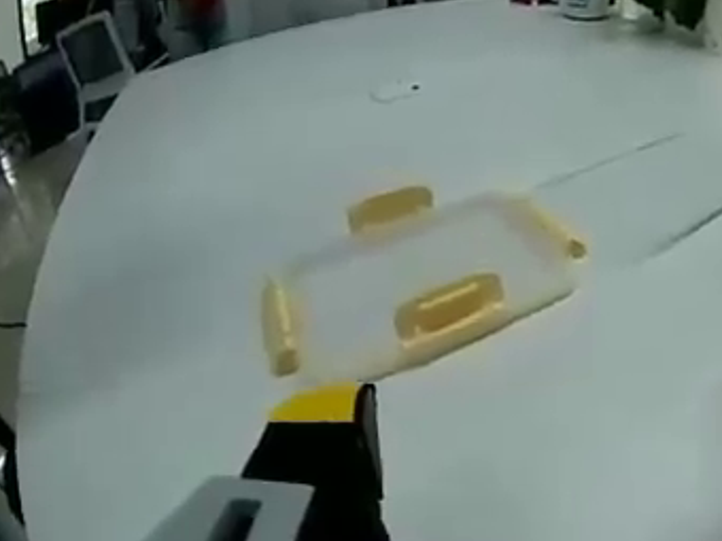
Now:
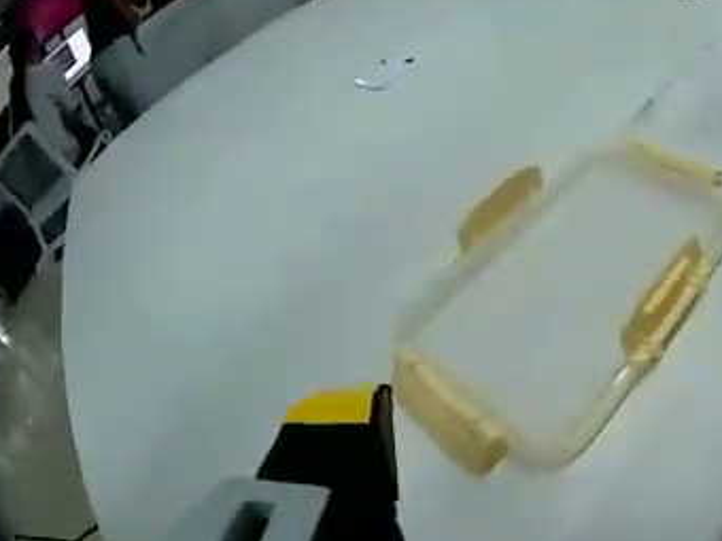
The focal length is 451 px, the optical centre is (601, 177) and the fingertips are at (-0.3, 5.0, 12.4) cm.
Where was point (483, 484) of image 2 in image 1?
[272, 381]
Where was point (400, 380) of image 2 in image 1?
[265, 296]
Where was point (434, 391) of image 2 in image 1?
[278, 308]
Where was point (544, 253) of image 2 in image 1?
[410, 256]
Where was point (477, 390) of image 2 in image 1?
[302, 321]
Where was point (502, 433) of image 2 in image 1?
[293, 348]
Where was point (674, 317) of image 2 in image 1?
[460, 332]
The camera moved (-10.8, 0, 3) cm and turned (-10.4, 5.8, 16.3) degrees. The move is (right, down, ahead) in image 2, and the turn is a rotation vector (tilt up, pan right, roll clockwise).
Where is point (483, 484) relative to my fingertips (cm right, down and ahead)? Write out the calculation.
In image 1: (272, 381)
Lens distortion: too large to triangulate
Depth by eye ≈ 14.4 cm
Right of the camera ≈ -4.7 cm
Down from the camera ≈ 12.2 cm
From the fingertips = (right, down, depth) - fingertips = (-4.7, 12.2, 14.4) - (-0.3, 5.0, 12.4) = (-4.4, 7.2, 2.0) cm
If I closed now, would that point be between the fingertips? no
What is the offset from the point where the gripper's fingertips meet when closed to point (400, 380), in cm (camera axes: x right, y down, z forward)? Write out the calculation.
In image 1: (265, 296)
Lens distortion: too large to triangulate
Depth by eye ≈ 17.2 cm
Right of the camera ≈ -9.0 cm
Down from the camera ≈ 9.1 cm
From the fingertips = (right, down, depth) - fingertips = (-9.0, 9.1, 17.2) - (-0.3, 5.0, 12.4) = (-8.7, 4.1, 4.8) cm
If I closed now, would that point be between the fingertips? no
